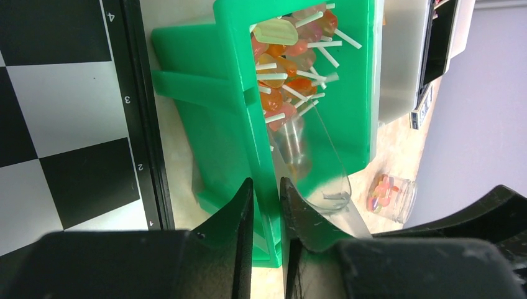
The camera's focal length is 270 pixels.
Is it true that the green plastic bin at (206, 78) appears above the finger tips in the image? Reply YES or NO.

YES.

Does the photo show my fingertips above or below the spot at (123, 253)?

In the photo, the fingertips are above the spot at (123, 253).

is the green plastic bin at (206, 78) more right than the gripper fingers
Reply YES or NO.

NO

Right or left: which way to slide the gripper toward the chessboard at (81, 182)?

Confirmed: left.

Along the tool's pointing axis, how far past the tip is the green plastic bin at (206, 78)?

The green plastic bin at (206, 78): 1.6 cm.

